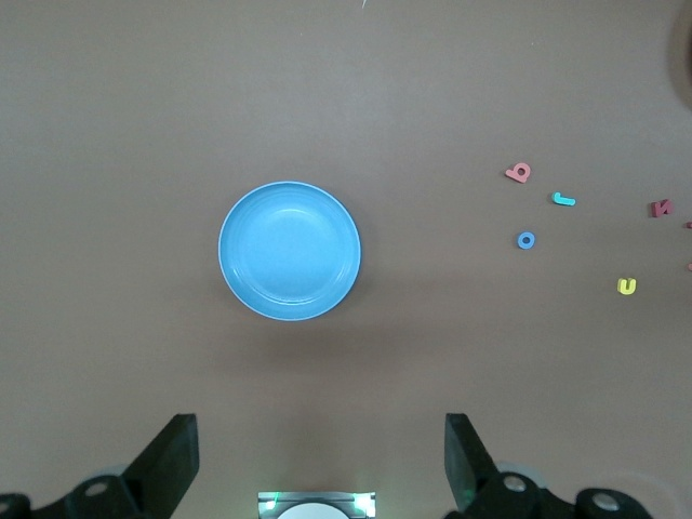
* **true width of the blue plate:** 19.8 centimetres.
